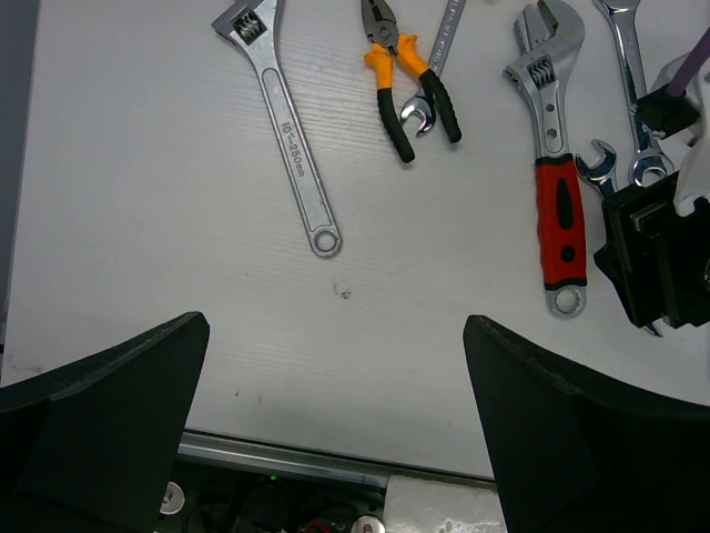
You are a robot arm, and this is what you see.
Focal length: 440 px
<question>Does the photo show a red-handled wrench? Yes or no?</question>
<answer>Yes.</answer>
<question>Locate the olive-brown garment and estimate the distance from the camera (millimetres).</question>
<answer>Not found.</answer>
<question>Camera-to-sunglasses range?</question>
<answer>No sunglasses in view.</answer>
